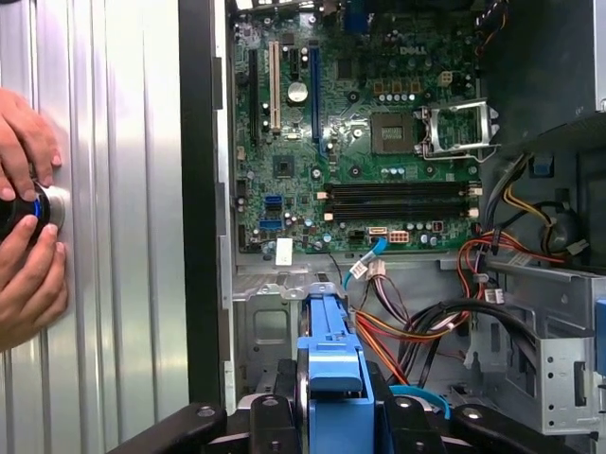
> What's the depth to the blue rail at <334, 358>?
Roughly 128 mm from the viewpoint.
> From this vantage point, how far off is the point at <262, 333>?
It's roughly 390 mm from the lens.
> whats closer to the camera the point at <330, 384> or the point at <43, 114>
Should be the point at <330, 384>.
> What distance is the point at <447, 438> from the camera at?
Roughly 105 mm.
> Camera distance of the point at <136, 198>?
I'd estimate 396 mm.
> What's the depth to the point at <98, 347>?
It's 395 mm away.
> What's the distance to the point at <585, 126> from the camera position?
That's 269 mm.
